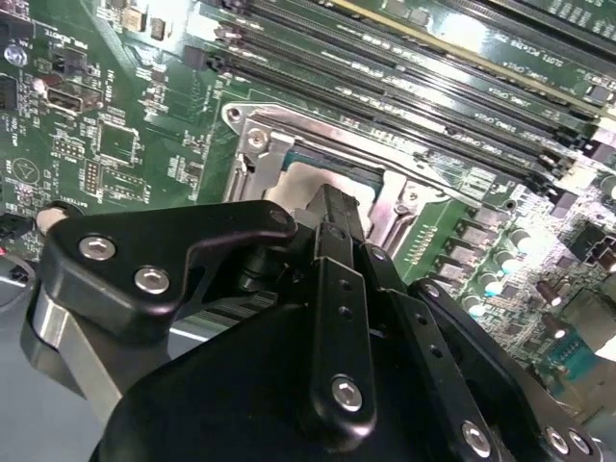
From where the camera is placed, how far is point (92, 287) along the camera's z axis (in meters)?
0.065

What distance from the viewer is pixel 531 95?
0.476 feet

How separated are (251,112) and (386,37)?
5.9cm

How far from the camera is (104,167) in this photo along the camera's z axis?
17.2 centimetres

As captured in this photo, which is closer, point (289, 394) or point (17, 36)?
point (289, 394)

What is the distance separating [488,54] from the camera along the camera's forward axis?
0.140 meters

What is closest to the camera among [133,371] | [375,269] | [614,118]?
[133,371]

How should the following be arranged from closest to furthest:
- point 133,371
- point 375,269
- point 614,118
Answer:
point 133,371 < point 375,269 < point 614,118

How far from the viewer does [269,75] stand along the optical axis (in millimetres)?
147

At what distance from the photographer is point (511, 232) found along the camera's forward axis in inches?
6.94

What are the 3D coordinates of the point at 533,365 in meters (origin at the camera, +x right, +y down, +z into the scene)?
(0.129, 0.077, 0.213)

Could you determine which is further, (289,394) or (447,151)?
(447,151)

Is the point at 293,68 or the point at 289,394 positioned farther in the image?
the point at 293,68

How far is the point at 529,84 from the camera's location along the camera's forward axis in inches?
5.68

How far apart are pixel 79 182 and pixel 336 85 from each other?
125 mm

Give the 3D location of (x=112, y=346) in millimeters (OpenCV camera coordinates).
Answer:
(-34, 21, 67)

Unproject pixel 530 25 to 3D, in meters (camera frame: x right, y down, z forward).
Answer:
(0.078, -0.071, 0.131)

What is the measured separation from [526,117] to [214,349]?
0.480 feet

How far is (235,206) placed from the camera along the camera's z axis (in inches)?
4.37

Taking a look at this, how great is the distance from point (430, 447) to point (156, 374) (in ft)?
0.159

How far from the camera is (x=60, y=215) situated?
6.93 inches

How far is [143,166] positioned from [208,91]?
0.151 feet

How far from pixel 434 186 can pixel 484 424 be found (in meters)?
0.113
